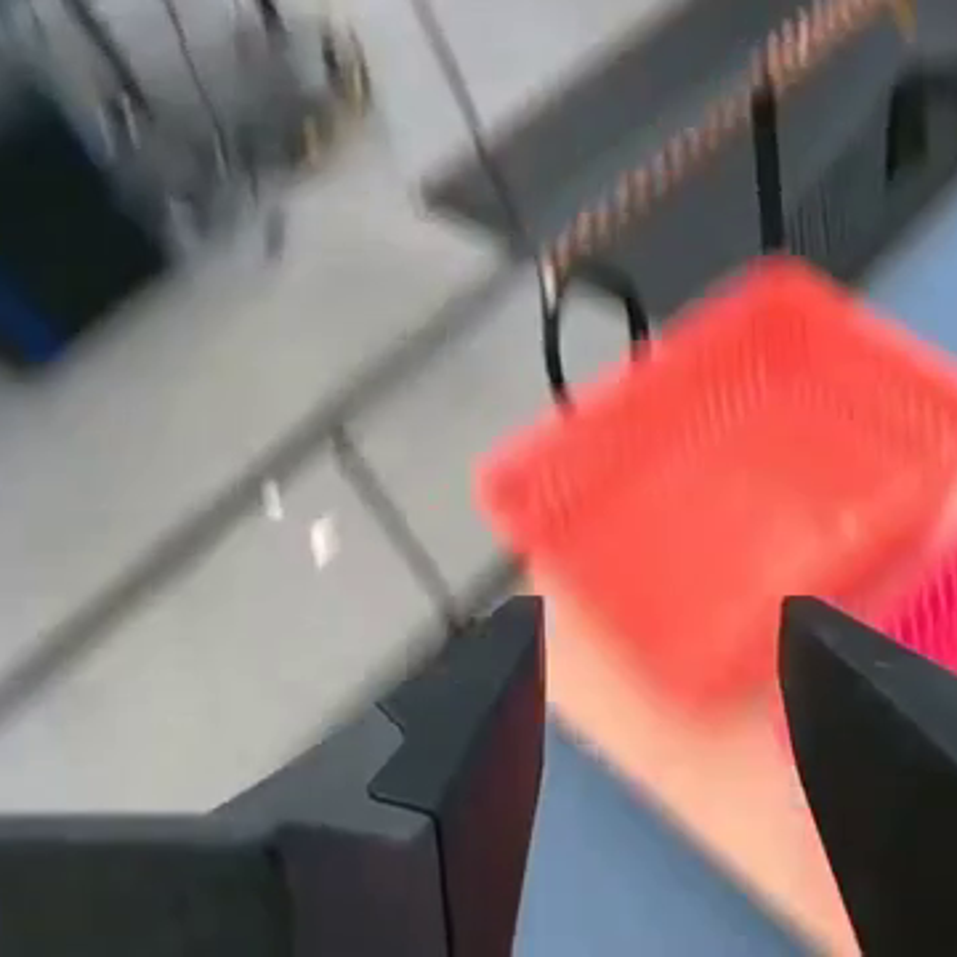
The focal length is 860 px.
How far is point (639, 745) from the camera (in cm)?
30.3
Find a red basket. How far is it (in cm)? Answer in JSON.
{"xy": [732, 479], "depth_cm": 35.7}
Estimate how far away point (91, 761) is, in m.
1.38
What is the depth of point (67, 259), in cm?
193.5
